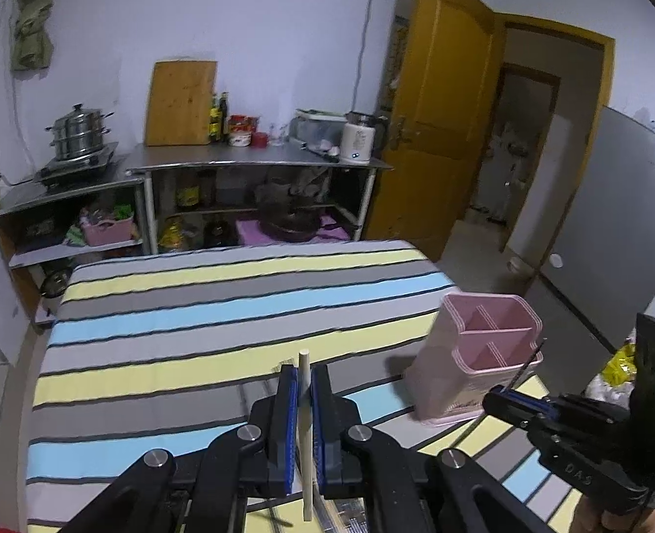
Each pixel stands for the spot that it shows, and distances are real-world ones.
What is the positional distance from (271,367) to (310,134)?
134.3 centimetres

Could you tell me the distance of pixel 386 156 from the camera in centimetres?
148.9

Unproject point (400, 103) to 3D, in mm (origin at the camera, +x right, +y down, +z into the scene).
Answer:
(381, -841, 1359)

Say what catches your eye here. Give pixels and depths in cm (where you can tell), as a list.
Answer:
- yellow door (437, 114): 148.0 cm
- steamer pot (77, 136): 79.1 cm
- striped tablecloth (212, 305): 43.6 cm
- pale wooden chopstick (306, 443)
- table stand metal shelves (261, 168)

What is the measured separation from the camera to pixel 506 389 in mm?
185

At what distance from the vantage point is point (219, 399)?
310mm

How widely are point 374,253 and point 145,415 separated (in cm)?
54.9

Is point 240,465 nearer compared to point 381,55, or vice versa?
point 240,465

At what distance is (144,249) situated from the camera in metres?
1.081

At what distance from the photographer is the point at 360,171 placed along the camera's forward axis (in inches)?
63.25

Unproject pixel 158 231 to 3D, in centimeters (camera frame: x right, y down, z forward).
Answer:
(-82.0, -18.7, 130.3)

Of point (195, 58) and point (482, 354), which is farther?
point (195, 58)

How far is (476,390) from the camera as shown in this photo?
302 mm

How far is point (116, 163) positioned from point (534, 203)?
3.280m

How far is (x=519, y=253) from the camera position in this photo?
8.840ft

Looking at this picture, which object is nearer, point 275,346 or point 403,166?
point 275,346

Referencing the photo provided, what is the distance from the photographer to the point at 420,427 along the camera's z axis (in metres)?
0.324

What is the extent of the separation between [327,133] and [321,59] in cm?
47.9
